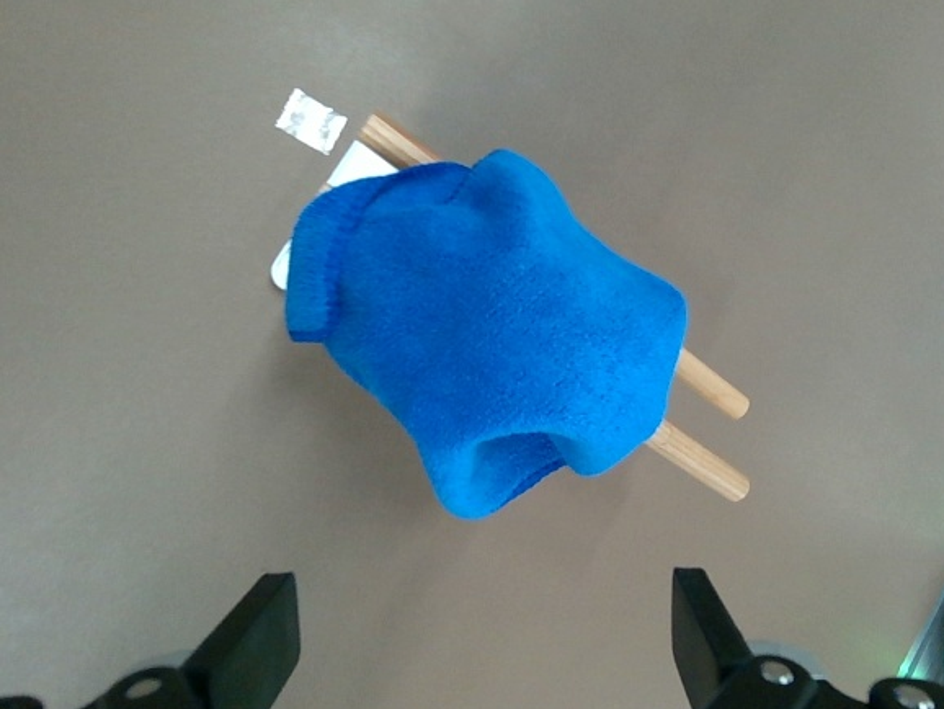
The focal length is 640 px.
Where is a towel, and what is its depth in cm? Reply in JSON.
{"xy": [520, 348], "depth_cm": 20.8}
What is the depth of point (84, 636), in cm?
32.8
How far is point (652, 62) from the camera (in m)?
0.417
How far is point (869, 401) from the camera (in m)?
0.512
